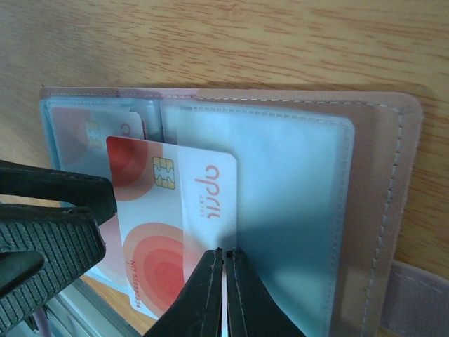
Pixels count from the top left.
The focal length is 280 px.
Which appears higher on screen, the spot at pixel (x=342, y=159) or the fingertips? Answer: The spot at pixel (x=342, y=159).
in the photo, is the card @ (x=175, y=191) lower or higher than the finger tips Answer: Higher.
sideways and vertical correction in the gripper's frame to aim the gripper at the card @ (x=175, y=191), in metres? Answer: Left 0.017 metres, up 0.023 metres.
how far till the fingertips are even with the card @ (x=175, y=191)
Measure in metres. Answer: 0.011 metres.
